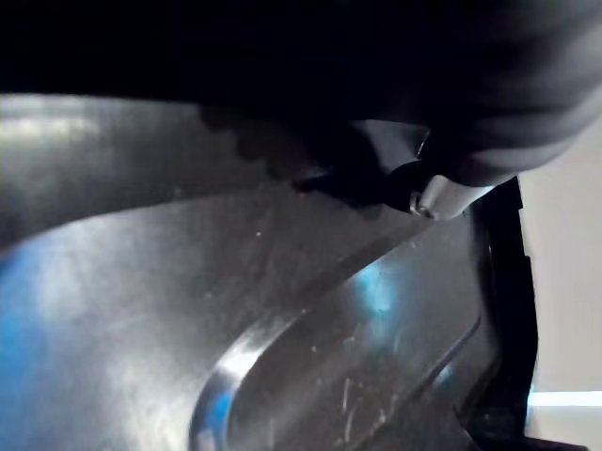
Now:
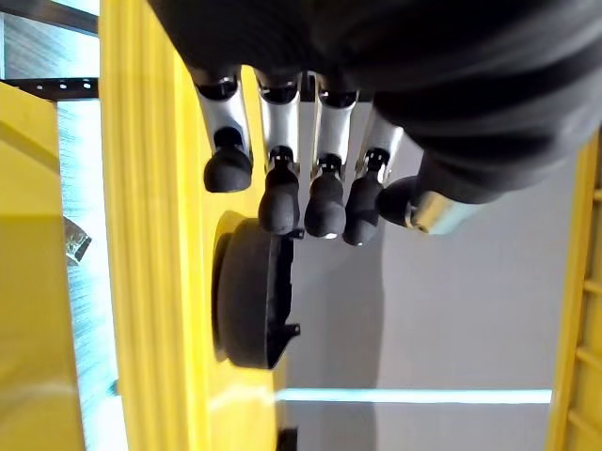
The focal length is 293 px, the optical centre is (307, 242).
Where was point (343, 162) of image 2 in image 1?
moved
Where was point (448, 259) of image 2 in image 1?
out of view
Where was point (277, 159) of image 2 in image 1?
moved
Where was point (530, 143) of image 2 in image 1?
on the gripper
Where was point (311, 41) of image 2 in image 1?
on the gripper
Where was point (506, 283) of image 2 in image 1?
out of view
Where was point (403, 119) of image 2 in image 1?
on the gripper
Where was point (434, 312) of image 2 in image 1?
out of view
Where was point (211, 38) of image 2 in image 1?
on the gripper
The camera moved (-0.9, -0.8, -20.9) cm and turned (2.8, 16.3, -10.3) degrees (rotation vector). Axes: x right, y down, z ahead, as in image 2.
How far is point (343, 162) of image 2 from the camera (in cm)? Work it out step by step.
Same point in image 1: it moved, so can't triangulate
Estimated depth ≈ 14.3 cm
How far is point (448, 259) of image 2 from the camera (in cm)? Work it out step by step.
Same point in image 1: out of view, so can't triangulate
Estimated depth ≈ 76.5 cm
